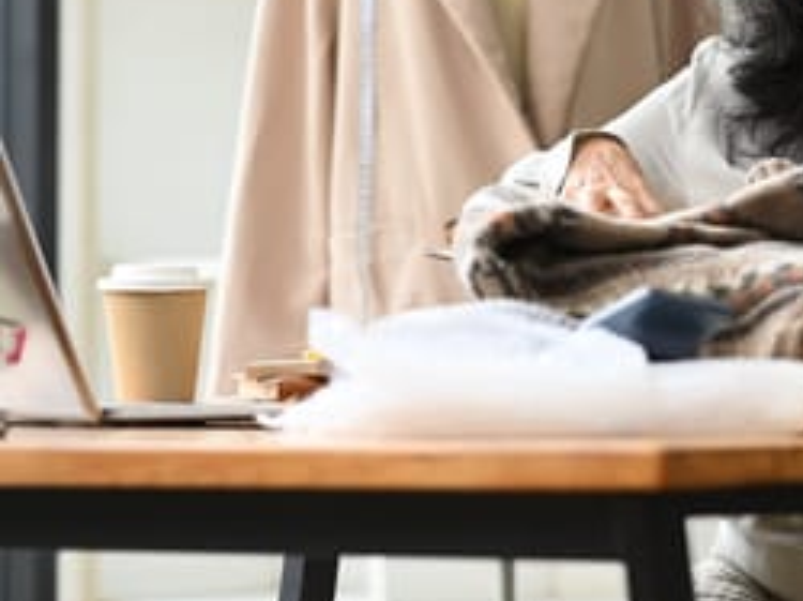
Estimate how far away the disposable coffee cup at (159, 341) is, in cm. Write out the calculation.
Edges: (152, 262), (152, 403)
Physical size ≈ 10.5 cm
Apparent size = 403 - 262 = 141 px
Focal length ≈ 4850 px
Distance = focal length × physical size / apparent size = 4850 × 10.5 / 141 = 361.2 cm
